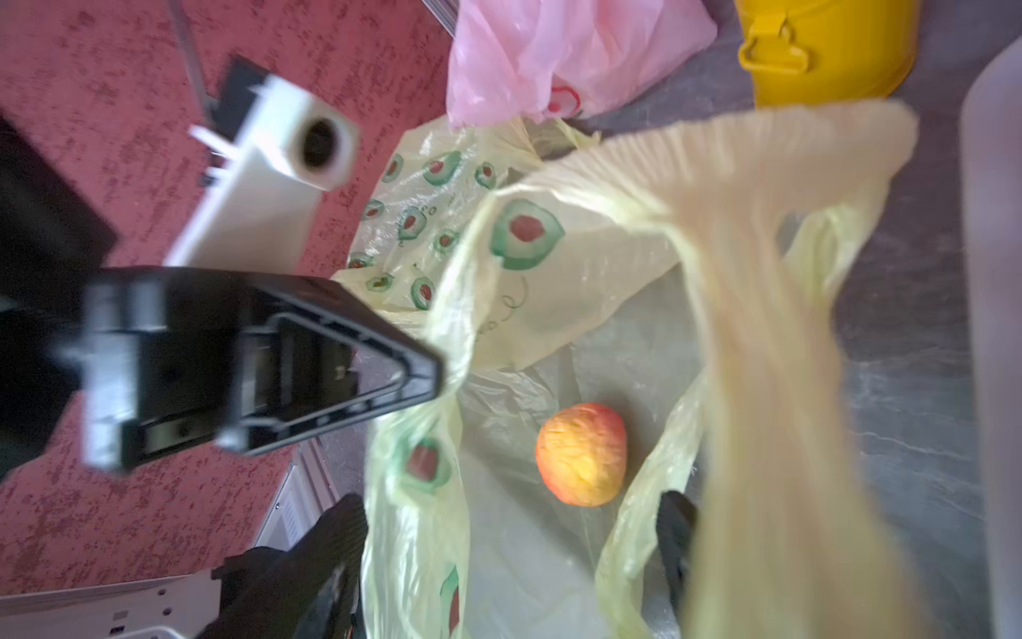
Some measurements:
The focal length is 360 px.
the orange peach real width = 65 mm.
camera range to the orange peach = 257 mm.
